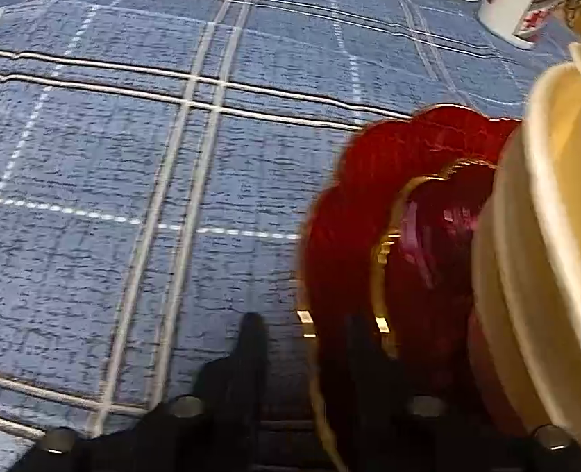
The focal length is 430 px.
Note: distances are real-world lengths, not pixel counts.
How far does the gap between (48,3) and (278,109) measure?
0.161 meters

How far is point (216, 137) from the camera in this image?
187 mm

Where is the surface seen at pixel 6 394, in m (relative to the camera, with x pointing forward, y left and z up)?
(0.104, 0.087, -0.050)

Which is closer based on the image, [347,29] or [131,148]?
[131,148]

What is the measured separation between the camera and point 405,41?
30.8cm

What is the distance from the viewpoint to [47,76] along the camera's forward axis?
180 millimetres

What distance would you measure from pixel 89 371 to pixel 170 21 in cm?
19.3

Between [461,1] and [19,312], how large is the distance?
0.538 m

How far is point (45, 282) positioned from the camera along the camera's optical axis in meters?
0.130

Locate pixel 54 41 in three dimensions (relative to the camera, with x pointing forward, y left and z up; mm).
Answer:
(190, 129, 103)

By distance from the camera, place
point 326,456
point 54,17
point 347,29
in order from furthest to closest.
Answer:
point 347,29 → point 54,17 → point 326,456

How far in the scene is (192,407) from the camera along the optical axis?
0.258 ft

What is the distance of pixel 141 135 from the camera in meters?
0.179

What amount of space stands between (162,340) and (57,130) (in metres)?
0.110

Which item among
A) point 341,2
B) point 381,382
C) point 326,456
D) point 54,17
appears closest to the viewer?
point 381,382

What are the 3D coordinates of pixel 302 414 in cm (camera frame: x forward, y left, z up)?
(12.4, -0.3, -5.5)

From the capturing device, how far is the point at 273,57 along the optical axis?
0.223 meters

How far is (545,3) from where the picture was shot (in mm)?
352

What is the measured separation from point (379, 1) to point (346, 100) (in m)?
0.213

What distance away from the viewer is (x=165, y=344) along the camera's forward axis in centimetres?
12.9

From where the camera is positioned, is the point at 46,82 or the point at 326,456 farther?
the point at 46,82

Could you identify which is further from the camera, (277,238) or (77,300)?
(277,238)

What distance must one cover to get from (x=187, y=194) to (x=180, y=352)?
0.217 ft
